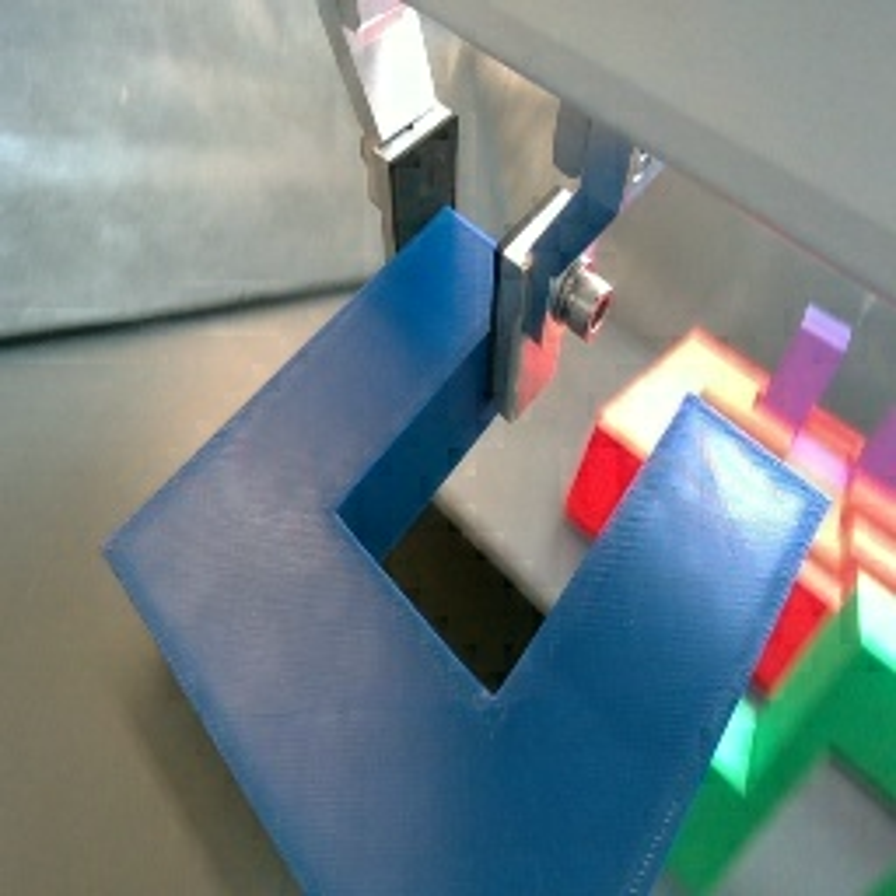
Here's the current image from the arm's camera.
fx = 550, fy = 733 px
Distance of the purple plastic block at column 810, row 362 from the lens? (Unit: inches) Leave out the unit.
14.9
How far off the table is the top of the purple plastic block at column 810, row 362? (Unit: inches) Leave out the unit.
4.3
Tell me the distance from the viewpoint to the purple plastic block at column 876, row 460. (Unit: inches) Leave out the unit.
14.4
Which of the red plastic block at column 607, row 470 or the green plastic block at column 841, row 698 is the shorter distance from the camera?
green plastic block
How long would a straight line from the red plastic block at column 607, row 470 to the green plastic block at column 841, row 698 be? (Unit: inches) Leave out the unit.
6.3
